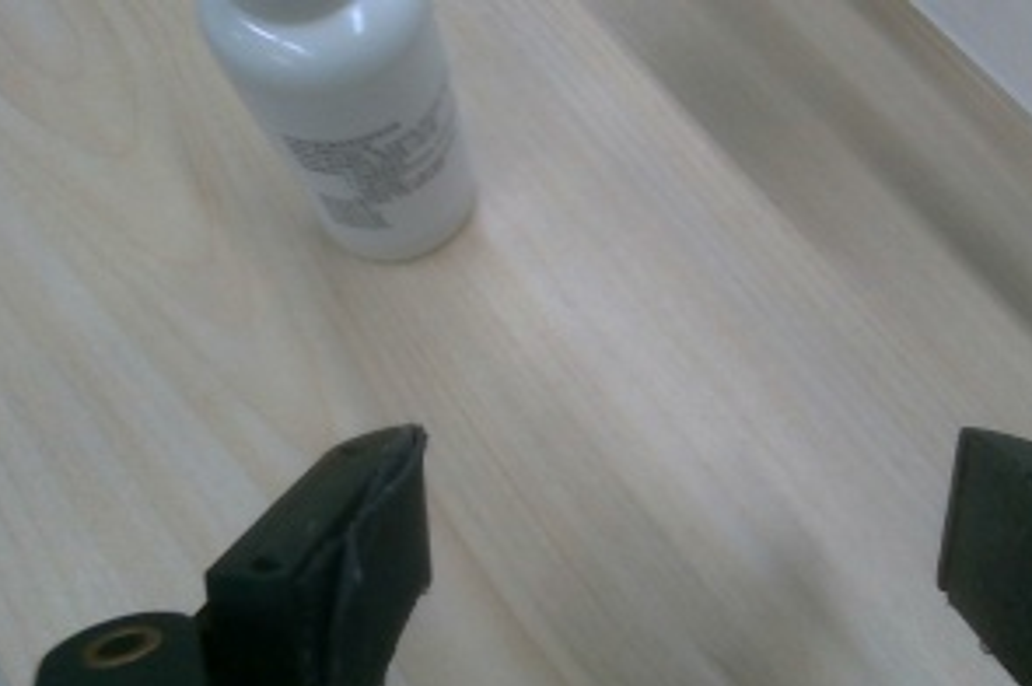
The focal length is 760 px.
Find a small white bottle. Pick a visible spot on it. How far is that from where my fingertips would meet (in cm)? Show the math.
Where the fingertips would meet: at (674, 464), depth ≈ 11.2 cm
Small white bottle: at (334, 61), depth ≈ 9.7 cm
Ahead = object depth - fingertip depth = 9.7 - 11.2 = -1.5 cm
Right of the fingertips ≈ -4.5 cm
Down from the fingertips ≈ -5.3 cm
Straight-line distance = √(ahead² + right² + down²) = √((-1.5)² + (-4.5)² + (-5.3)²) = 7.1 cm
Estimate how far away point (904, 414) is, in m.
0.14
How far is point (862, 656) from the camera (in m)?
0.13
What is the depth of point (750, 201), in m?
0.15
